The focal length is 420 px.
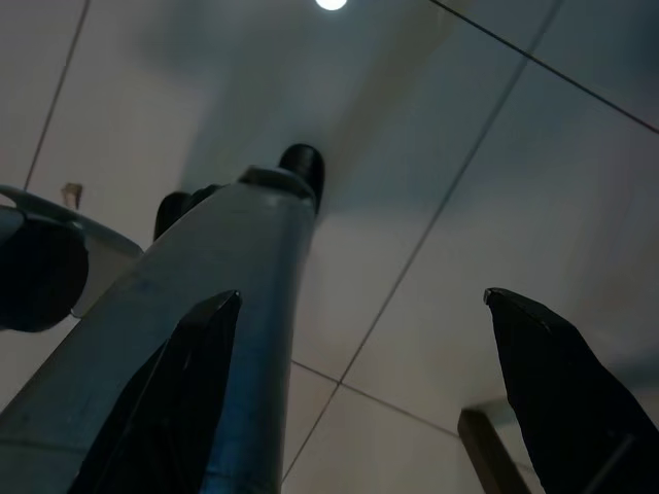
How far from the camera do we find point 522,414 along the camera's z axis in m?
0.10

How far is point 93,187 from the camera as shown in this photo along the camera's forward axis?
24.41 inches

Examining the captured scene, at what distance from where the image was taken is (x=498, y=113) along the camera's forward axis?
57.4 centimetres

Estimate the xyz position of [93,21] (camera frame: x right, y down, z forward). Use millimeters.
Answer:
(-314, -293, 551)

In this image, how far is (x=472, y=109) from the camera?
0.57m

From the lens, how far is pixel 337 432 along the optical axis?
68.4cm

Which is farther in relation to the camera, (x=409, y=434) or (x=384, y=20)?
(x=409, y=434)

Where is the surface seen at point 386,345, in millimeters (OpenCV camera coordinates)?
(88, 161, 652)

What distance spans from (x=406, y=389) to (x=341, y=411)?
111mm

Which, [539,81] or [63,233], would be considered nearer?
[63,233]

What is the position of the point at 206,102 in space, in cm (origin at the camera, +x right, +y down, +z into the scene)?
(-17.3, -19.5, 58.2)

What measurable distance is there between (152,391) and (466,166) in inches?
22.74

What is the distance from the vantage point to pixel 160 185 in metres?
0.62

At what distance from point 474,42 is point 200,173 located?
41.9cm

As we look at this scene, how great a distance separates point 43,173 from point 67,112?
0.326 feet

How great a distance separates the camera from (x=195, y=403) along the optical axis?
80 mm

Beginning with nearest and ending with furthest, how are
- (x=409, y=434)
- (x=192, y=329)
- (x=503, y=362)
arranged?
(x=192, y=329) < (x=503, y=362) < (x=409, y=434)

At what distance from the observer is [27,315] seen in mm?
327

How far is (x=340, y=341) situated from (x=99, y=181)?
1.439 feet

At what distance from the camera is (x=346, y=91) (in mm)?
563

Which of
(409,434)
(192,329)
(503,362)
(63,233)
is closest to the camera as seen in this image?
(192,329)

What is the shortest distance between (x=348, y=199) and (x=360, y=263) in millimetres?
100
